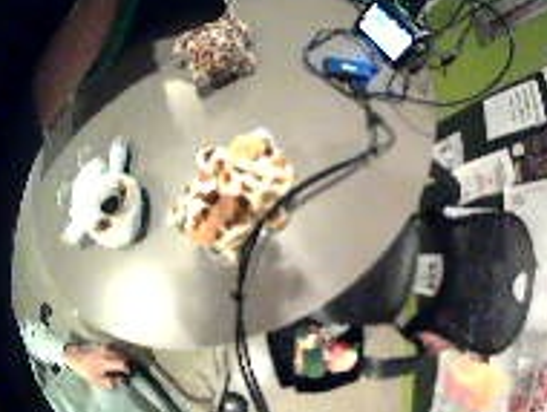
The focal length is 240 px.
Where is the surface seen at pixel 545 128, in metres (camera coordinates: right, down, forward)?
(0.832, -0.311, 0.366)

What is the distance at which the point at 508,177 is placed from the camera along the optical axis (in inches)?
20.63

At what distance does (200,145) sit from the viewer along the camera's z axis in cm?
31.8

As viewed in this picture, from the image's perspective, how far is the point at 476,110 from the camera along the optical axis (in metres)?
0.716

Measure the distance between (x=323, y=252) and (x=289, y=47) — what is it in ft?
1.184

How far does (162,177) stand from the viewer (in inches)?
12.00

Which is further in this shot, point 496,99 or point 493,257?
point 496,99

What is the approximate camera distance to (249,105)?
34.5 cm

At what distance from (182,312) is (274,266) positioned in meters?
0.140

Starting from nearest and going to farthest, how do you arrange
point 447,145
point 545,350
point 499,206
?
point 545,350, point 499,206, point 447,145

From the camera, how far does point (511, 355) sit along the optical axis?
36.5 cm

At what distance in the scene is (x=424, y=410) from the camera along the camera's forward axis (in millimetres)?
734

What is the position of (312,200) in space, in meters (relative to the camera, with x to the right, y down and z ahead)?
(0.055, -0.008, 0.332)

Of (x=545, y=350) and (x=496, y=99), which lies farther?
(x=496, y=99)

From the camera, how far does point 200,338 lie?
0.278 metres

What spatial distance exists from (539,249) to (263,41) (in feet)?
2.960

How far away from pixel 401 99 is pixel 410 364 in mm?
612

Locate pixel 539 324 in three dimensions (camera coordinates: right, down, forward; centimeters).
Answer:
(73.7, 34.9, 29.5)

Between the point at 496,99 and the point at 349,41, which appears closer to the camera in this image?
the point at 349,41

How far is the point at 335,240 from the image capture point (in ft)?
1.070

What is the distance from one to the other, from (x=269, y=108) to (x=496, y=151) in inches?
33.91

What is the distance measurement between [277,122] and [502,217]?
59.1 centimetres

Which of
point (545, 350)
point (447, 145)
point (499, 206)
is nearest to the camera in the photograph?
point (545, 350)
